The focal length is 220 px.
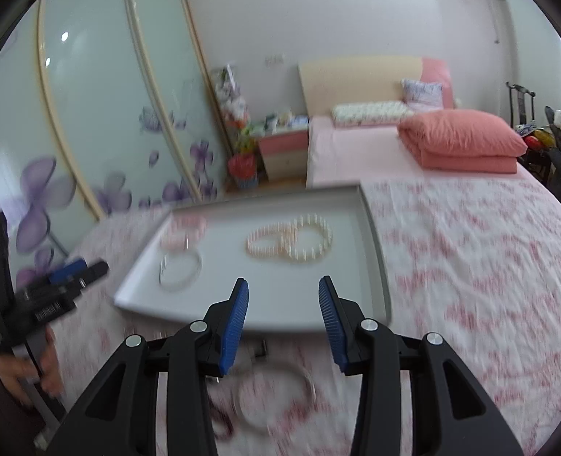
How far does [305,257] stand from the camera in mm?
252

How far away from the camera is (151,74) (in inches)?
42.03

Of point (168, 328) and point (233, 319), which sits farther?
point (168, 328)

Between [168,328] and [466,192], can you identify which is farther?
[466,192]

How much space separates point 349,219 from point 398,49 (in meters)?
2.181

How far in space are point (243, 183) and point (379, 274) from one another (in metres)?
1.929

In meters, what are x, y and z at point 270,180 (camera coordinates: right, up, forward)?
(-0.096, 0.443, 2.087)

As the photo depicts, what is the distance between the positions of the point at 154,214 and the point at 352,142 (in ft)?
4.005

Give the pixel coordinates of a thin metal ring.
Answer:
(275, 398)

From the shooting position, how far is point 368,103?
65.63 inches

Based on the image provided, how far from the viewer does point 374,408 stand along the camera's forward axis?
0.128 feet

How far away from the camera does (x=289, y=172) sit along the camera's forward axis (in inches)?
78.54

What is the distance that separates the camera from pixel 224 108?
1.834 metres

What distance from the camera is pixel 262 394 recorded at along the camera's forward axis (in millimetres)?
146

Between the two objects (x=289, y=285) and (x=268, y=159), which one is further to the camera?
(x=268, y=159)

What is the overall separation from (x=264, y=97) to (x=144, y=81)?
3.819ft

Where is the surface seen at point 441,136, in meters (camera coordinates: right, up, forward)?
(0.725, 0.414, 0.763)

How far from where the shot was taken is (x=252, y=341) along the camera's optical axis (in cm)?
18.7
